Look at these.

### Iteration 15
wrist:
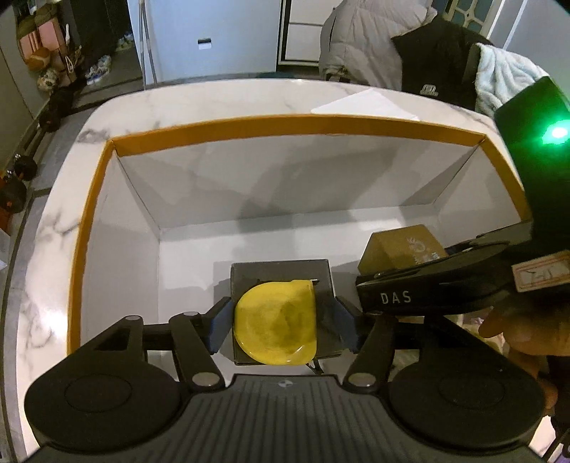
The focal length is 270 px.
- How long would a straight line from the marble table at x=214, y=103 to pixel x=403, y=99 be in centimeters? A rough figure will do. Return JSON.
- {"result_cm": 28}

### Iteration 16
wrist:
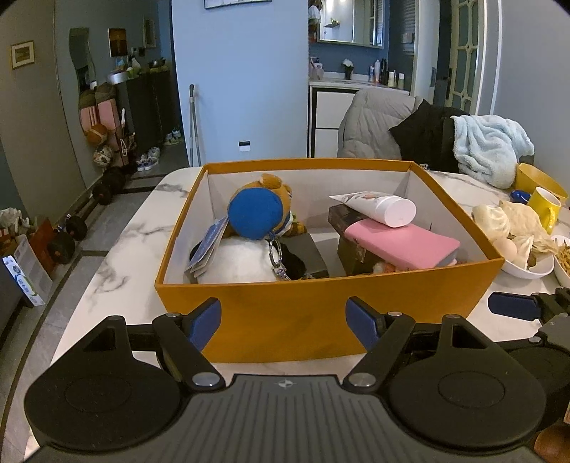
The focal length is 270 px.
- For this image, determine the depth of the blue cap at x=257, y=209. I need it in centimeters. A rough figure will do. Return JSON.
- {"result_cm": 21}
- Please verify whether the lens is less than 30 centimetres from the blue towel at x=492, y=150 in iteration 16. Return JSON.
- {"result": false}
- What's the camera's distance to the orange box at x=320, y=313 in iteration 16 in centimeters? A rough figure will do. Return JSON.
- {"result_cm": 17}
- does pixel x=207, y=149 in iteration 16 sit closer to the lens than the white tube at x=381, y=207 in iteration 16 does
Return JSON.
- {"result": false}
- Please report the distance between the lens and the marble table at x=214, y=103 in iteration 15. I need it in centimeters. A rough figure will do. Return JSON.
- {"result_cm": 29}
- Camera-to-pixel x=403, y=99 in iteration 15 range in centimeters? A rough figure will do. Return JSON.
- {"result_cm": 33}
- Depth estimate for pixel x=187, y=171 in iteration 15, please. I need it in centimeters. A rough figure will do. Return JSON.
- {"result_cm": 15}
